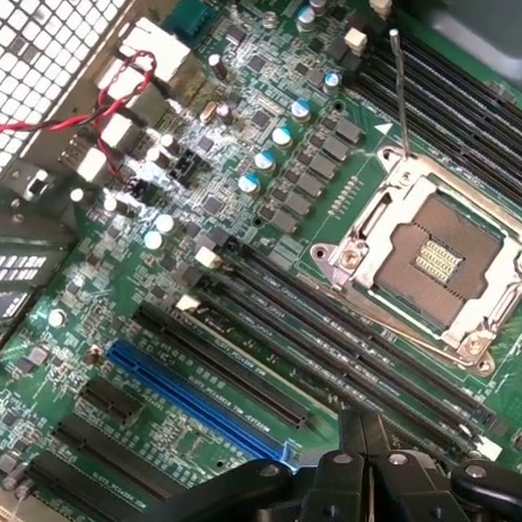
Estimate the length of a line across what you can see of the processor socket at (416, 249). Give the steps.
Physical span ~ 8.4 cm
Edges: (360, 212), (511, 312)
Span in pixels = sqrt((511 - 360)**2 + (312 - 212)**2) = 181 px
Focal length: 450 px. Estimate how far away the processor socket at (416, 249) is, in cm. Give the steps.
Depth = focal length * physical span / span in pixels = 450 * 8.4 / 181 = 20.9 cm
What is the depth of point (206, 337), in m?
0.207
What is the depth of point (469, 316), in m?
0.205
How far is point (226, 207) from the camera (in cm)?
20.9
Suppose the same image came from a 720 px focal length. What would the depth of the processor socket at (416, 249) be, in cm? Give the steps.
Depth = focal length * physical span / span in pixels = 720 * 8.4 / 181 = 33.4 cm
